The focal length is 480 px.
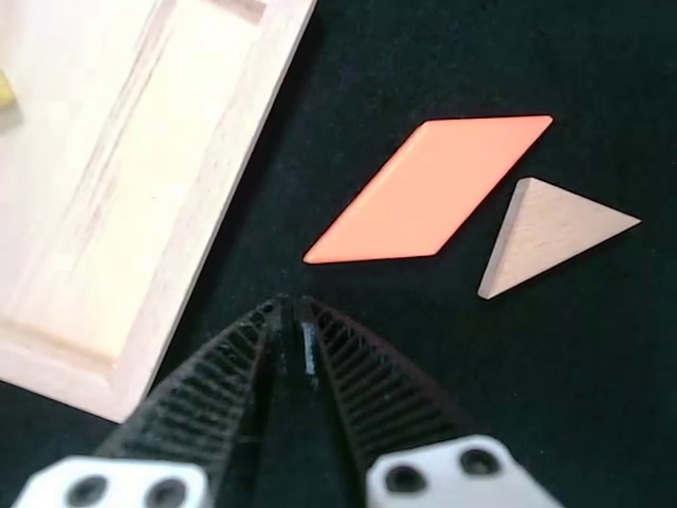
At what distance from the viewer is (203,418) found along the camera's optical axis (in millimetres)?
91

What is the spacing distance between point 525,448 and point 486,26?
12.4cm

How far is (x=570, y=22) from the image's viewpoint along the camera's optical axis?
0.138 metres

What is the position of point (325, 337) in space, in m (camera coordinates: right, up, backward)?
(-0.002, -0.022, -0.118)

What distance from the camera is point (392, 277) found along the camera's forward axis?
5.44 inches

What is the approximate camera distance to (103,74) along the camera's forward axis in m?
0.126

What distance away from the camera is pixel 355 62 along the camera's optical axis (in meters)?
0.133

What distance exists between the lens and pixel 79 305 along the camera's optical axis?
0.130m

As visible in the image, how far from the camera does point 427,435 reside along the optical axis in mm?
86

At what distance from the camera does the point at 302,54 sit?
131mm

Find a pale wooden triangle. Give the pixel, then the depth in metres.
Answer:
(550,232), 0.135 metres

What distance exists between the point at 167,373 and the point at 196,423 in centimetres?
5.0

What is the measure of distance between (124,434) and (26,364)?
2.40 inches

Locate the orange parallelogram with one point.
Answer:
(427,189)

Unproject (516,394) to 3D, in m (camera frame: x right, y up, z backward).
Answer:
(0.055, -0.044, -0.144)

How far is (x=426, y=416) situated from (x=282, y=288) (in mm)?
58
